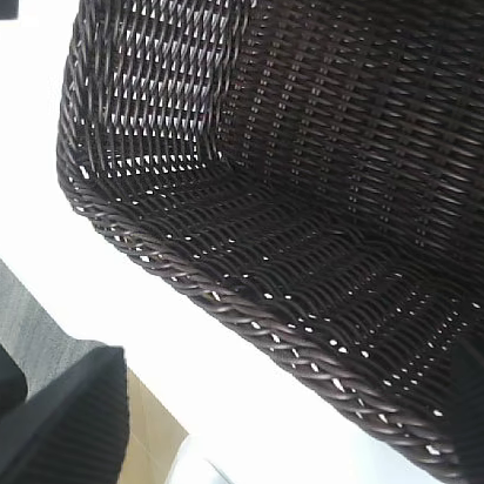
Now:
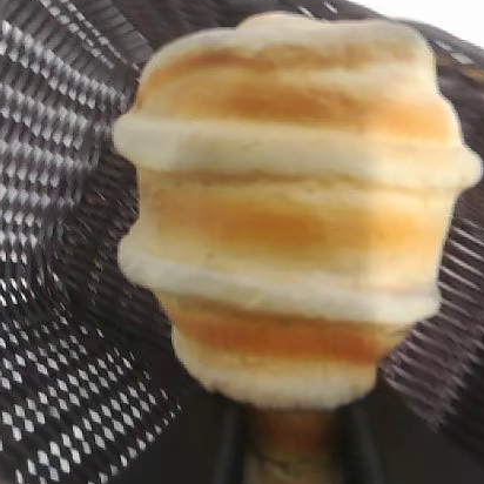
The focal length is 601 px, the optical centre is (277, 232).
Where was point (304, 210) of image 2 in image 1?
out of view
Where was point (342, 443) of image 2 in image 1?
on the gripper
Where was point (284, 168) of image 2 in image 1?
out of view
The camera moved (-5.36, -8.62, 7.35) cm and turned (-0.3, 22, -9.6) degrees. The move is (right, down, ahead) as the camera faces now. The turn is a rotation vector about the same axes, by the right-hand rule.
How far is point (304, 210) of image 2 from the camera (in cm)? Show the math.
Match in image 1: out of view, so can't triangulate
Estimated depth ≈ 8.3 cm
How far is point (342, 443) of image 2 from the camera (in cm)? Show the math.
Match in image 1: it moves with the camera, so can't triangulate
Estimated depth ≈ 9.5 cm
